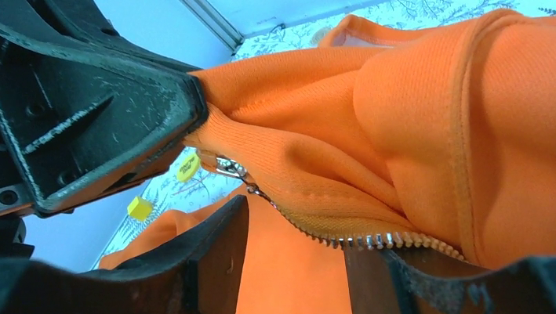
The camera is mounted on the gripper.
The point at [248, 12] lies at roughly 66 cm from the camera.
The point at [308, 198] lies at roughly 9 cm from the camera.
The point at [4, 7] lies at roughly 13 cm from the camera.
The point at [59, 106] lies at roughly 14 cm from the camera.
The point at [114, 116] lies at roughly 12 cm from the camera.
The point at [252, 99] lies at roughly 11 cm from the camera.
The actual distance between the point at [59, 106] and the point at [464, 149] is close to 15 cm.
